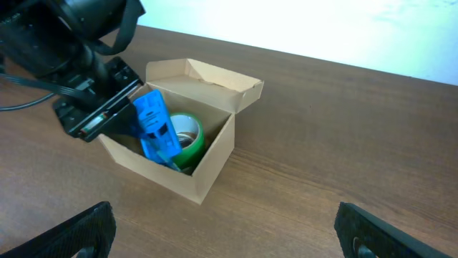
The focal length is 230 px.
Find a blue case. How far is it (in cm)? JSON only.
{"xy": [159, 137], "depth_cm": 37.2}
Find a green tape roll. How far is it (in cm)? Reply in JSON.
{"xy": [188, 127], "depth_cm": 43.4}
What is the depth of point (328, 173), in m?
0.433
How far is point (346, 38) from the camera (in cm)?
61.9
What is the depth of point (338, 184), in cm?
41.9
